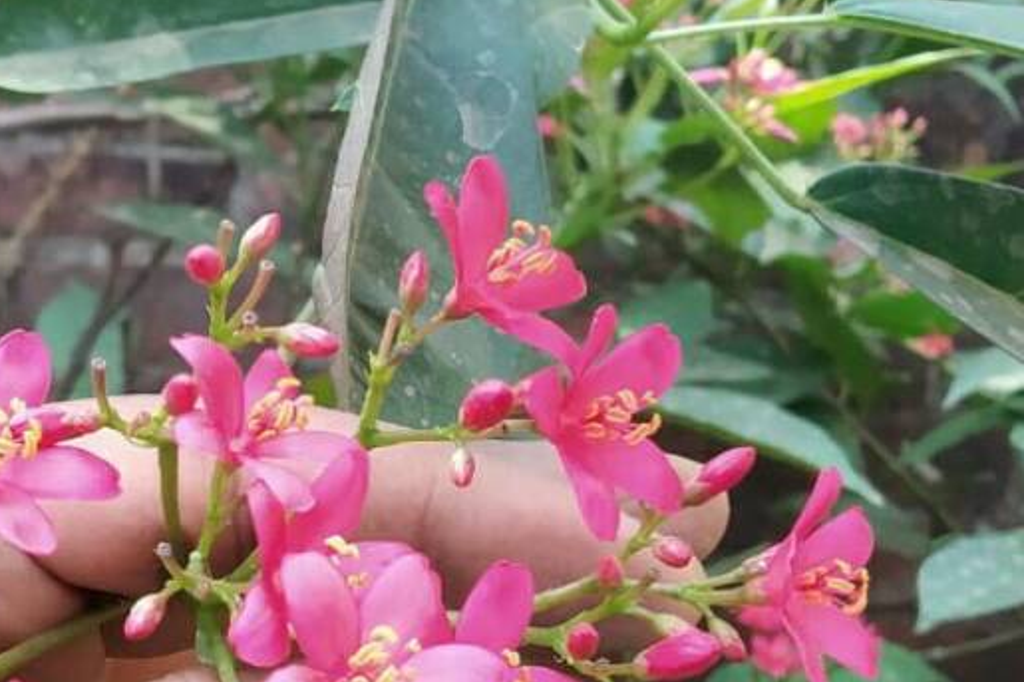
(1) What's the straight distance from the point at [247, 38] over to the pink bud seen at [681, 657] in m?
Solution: 0.111
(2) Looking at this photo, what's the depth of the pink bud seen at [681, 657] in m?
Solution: 0.297
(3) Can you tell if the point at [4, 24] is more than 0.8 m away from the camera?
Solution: Nope
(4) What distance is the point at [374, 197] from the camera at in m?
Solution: 0.301
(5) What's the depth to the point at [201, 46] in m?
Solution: 0.339
